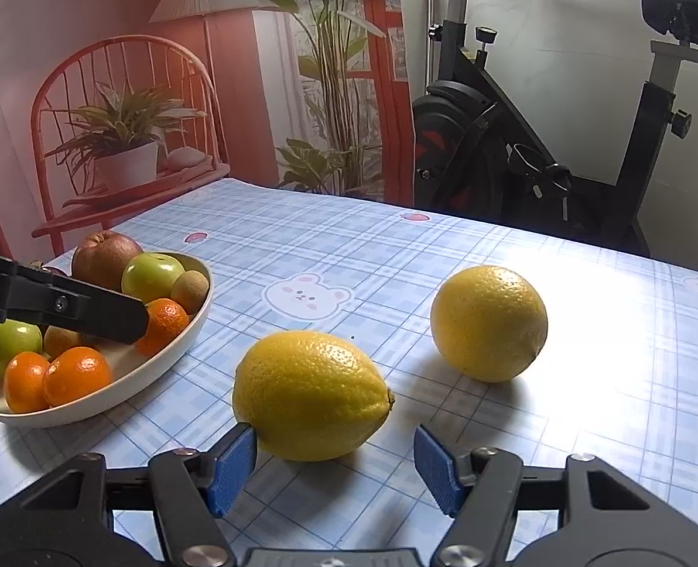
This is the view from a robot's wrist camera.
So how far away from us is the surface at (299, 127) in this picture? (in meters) 1.007
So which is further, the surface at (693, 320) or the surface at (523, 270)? surface at (523, 270)
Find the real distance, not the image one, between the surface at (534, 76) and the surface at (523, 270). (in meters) 1.138
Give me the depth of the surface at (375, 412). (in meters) 0.146
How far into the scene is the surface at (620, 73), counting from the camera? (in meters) 0.932
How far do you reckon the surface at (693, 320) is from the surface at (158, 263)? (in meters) 0.371
